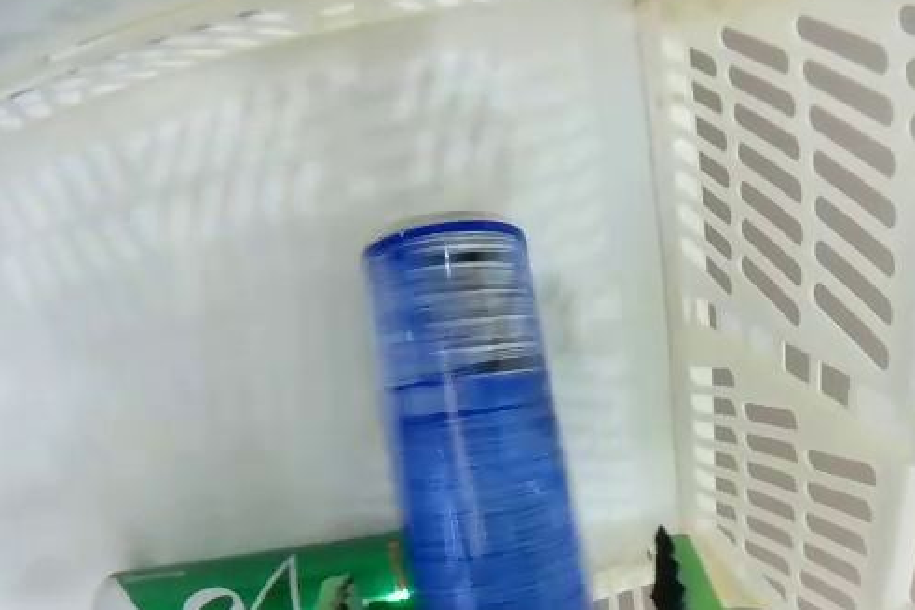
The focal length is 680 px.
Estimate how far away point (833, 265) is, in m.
0.159
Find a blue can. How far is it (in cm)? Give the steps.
Position in the image: (477, 446)
Edges: (394, 461), (557, 433)
Size in the image = √((557 − 394)² + (461 − 433)²) = 165 px
True size ≈ 5.2 cm
Distance = focal length × true size / size in the image = 680 × 5.2 / 165 = 21.4 cm
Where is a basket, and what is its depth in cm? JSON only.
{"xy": [807, 183], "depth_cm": 16.0}
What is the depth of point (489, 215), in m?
0.228
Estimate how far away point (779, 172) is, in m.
0.170
